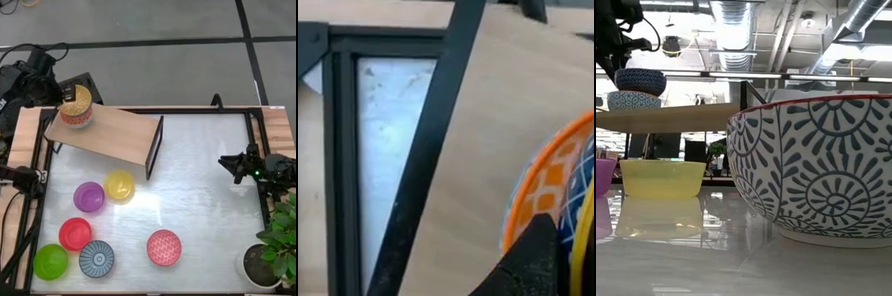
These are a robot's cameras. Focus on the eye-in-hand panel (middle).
What's the camera's distance to the point at (390, 151)? I need it in cm. -> Depth: 34.3 centimeters.
What's the camera's distance to the point at (383, 265)? I need it in cm. -> Depth: 16.1 centimeters.
What's the camera's distance to the point at (473, 142)? I need it in cm. -> Depth: 19.2 centimeters.
